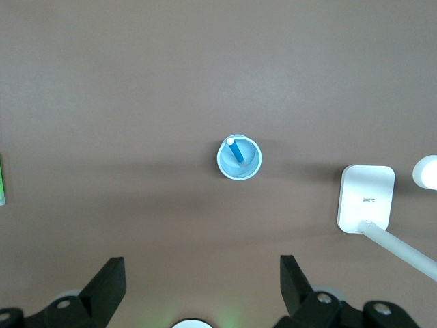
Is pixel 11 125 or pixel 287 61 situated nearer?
pixel 287 61

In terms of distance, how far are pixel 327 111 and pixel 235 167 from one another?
0.25 m

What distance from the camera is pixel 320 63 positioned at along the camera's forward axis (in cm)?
58.8

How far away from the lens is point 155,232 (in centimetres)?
66.4

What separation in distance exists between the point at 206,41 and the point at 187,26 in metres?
0.05

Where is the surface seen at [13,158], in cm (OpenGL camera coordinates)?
(-50.8, 1.7, -64.4)

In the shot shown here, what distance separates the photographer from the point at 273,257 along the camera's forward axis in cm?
66.5

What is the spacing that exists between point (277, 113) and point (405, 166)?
330 mm

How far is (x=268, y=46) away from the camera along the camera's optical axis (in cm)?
58.6

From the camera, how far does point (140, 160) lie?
0.64 m

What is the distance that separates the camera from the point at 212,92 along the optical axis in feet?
1.99

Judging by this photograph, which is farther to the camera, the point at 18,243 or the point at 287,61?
the point at 18,243

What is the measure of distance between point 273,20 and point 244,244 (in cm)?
52.6

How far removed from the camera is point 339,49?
58.2 centimetres

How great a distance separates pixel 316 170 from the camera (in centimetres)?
62.7

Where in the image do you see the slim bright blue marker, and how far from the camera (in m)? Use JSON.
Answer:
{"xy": [238, 151], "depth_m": 0.592}

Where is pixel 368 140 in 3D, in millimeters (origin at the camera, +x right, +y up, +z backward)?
(346, 56, -612)

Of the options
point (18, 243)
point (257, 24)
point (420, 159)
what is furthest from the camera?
point (18, 243)
